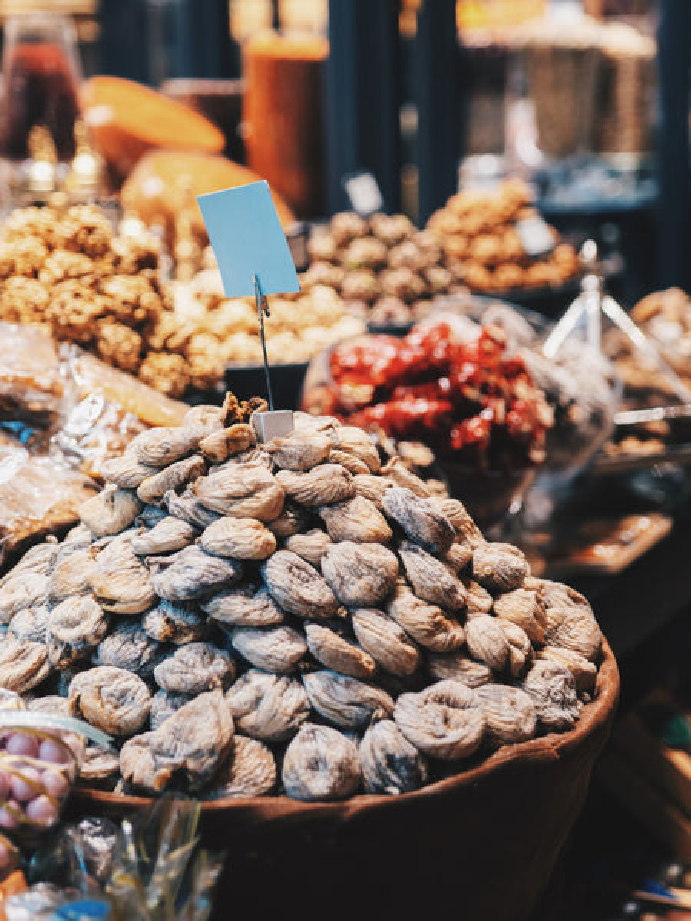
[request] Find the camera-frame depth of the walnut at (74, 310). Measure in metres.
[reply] 1.117 m.
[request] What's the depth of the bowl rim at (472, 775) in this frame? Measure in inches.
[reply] 32.1 in.
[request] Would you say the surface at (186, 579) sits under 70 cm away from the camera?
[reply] No.
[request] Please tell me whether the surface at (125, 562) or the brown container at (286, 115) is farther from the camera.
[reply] The brown container at (286, 115).
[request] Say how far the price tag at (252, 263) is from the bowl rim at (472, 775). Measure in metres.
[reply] 0.341 m.
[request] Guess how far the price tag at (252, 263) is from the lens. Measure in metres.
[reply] 0.933 m.
